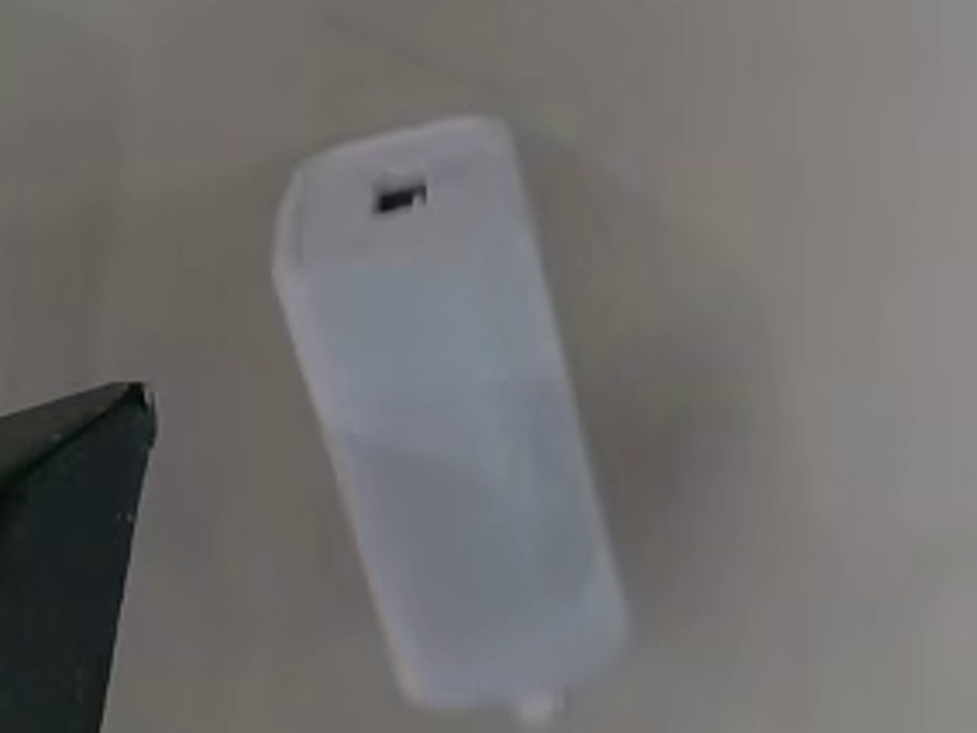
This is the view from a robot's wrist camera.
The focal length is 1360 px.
length (the white charger) (millimeters) = 56
the white charger width across (millimeters) = 22
depth reading for the white charger (millimeters) = 117
